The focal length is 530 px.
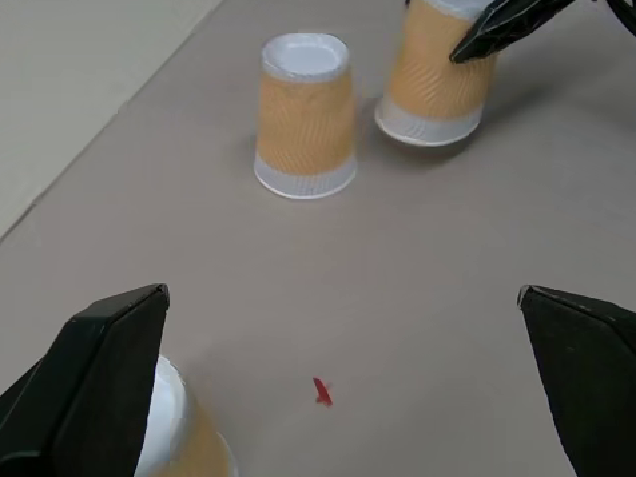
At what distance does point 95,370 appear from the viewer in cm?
6.7

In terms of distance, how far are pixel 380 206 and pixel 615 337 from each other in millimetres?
263

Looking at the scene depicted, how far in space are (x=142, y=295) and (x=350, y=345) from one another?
0.624ft

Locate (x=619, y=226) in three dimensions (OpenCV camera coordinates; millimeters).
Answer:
(184, -7, 329)

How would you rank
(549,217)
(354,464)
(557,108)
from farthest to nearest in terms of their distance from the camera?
(557,108) > (549,217) > (354,464)

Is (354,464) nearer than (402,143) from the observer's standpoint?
Yes

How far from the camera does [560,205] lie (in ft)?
1.11

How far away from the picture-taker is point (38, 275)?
0.979ft

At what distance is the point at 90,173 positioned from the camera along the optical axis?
35.8 cm

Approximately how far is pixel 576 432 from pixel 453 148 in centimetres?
31.0

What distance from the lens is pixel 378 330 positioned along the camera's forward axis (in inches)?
10.78

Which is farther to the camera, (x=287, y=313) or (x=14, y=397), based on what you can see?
(x=287, y=313)

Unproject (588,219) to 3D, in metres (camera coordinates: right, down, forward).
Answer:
(0.167, -0.011, 0.332)

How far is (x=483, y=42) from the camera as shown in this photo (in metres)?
0.31

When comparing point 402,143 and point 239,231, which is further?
point 402,143

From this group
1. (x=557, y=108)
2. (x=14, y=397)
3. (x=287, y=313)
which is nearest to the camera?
(x=14, y=397)

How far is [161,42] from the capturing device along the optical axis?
48.0 centimetres

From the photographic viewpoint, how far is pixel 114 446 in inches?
2.85

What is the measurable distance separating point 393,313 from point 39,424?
0.23m

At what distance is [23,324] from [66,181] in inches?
4.53

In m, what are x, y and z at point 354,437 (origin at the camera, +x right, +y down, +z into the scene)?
(0.017, 0.090, 0.234)

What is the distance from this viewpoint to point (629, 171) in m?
0.36

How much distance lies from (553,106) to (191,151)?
0.27 meters
